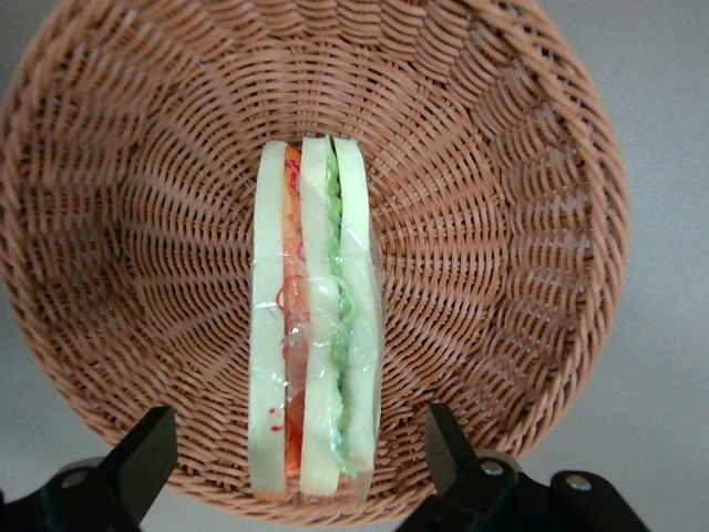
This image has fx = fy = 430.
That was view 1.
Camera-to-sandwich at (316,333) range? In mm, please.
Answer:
149
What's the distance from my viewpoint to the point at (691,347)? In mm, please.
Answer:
255
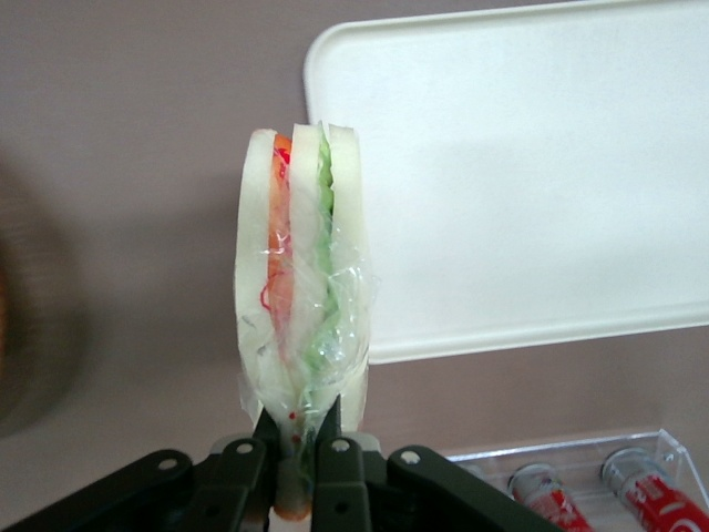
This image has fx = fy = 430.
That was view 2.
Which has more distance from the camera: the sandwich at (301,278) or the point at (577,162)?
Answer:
point at (577,162)
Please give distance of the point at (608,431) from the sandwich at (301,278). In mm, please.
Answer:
427
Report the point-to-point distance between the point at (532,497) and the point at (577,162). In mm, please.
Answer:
319
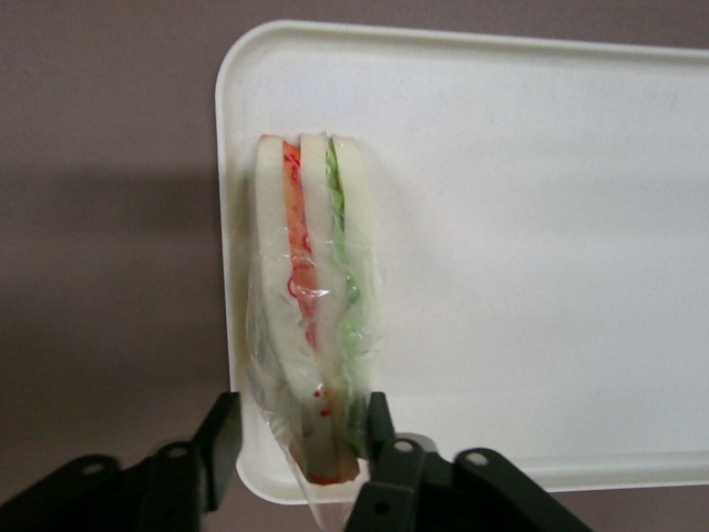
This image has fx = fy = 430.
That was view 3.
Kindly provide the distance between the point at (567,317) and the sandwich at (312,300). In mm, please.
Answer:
178
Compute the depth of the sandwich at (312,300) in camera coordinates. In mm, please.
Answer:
152
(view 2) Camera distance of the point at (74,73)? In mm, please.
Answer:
307
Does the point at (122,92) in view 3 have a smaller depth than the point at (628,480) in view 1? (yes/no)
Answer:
Yes
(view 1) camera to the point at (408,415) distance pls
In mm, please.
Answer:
258
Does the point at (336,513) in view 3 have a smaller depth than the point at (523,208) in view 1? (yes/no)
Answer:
No
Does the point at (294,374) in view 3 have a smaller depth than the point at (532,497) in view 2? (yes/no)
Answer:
Yes
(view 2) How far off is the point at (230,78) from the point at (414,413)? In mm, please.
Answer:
328
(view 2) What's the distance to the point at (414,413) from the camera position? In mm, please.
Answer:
408
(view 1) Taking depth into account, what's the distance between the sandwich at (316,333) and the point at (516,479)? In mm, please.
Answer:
76
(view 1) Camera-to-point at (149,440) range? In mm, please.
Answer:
126
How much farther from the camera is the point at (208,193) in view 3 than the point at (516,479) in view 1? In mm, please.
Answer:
114
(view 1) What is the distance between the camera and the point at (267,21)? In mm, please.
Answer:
199
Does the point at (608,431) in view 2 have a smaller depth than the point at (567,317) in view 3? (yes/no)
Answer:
No
